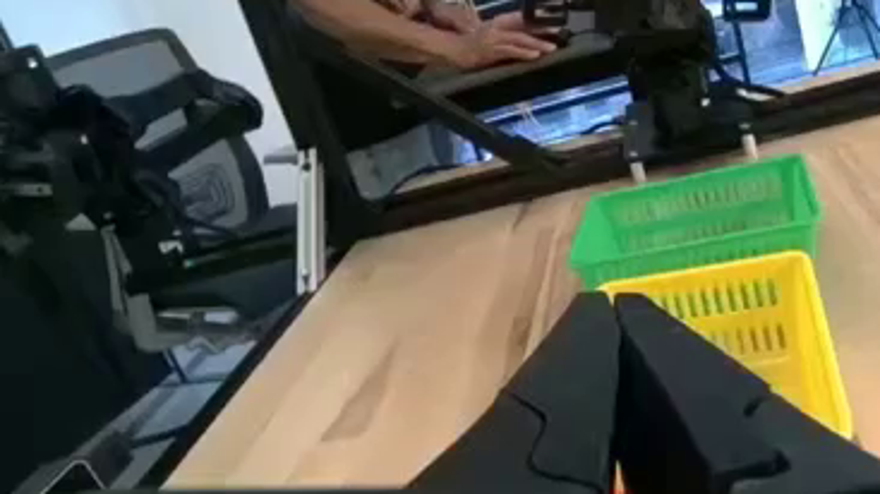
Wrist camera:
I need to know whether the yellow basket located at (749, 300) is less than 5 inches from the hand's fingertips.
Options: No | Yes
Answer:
No
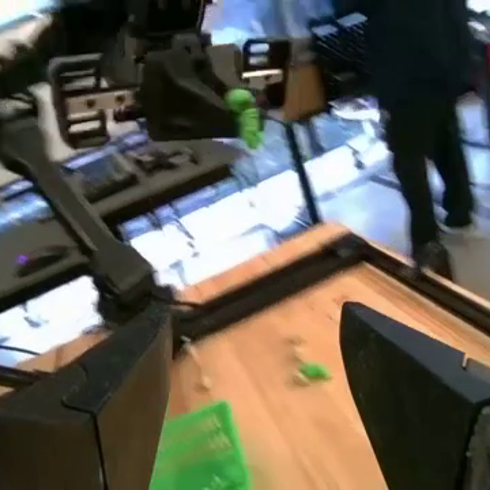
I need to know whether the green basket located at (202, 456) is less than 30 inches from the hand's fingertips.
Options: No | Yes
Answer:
Yes
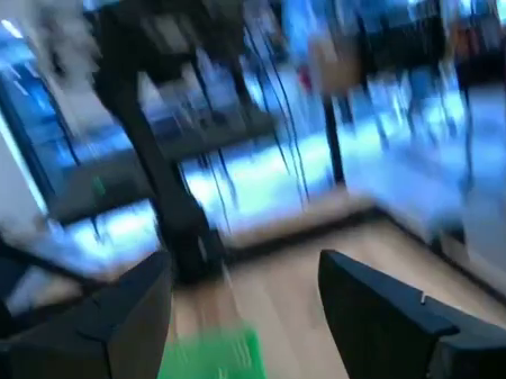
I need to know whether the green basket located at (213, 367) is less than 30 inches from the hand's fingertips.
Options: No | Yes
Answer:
Yes
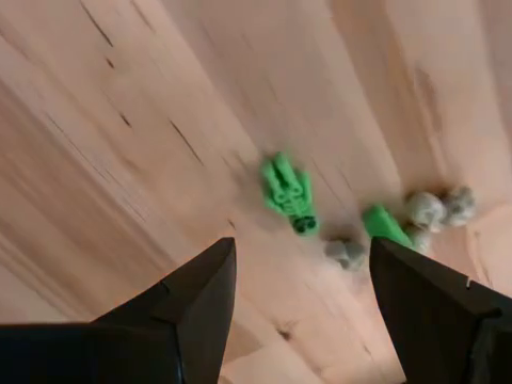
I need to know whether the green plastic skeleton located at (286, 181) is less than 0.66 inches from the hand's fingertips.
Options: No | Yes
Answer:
No
